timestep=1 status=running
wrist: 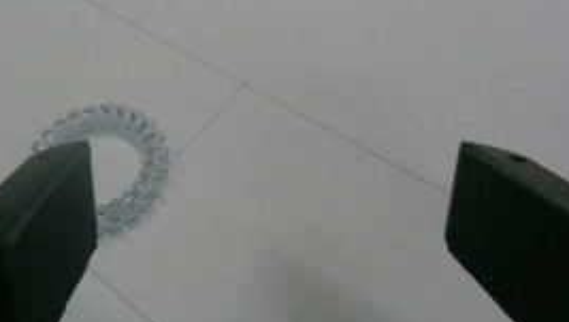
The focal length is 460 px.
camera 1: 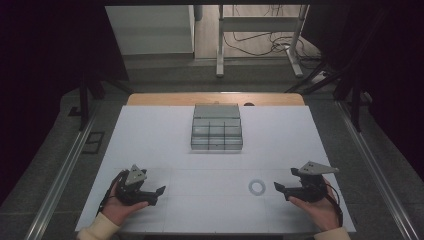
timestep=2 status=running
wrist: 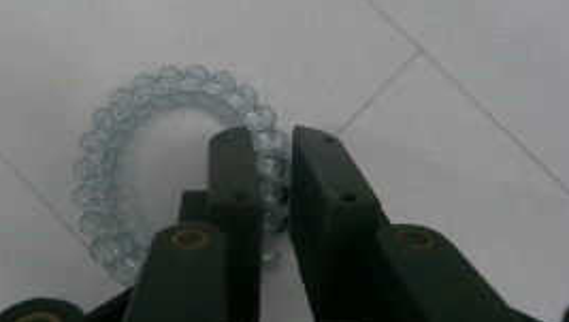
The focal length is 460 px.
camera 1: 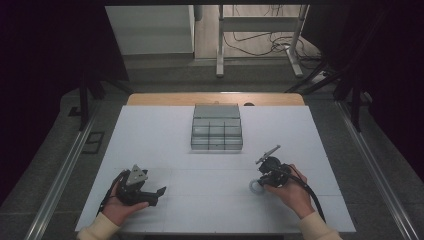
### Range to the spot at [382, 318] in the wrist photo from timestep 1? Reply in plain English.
Depth: 14.4 cm.

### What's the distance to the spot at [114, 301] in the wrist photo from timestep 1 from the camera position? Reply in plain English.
It's about 14.1 cm away.

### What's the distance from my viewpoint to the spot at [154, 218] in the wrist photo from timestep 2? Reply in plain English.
The camera is 10.7 cm from the spot at [154, 218] in the wrist photo from timestep 2.

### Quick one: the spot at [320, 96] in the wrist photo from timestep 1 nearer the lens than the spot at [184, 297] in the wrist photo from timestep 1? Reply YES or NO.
NO

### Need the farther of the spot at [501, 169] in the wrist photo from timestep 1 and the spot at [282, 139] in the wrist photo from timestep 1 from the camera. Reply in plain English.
Farther: the spot at [282, 139] in the wrist photo from timestep 1

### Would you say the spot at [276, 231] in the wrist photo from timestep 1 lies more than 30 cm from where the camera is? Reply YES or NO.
NO

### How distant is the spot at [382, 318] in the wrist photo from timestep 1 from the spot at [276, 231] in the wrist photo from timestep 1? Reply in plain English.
~4.2 cm

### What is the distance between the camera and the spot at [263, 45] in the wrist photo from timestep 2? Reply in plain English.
The depth is 11.5 cm.

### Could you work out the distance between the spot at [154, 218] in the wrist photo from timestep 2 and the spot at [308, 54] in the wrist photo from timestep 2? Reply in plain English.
Somewhere around 5.5 cm.

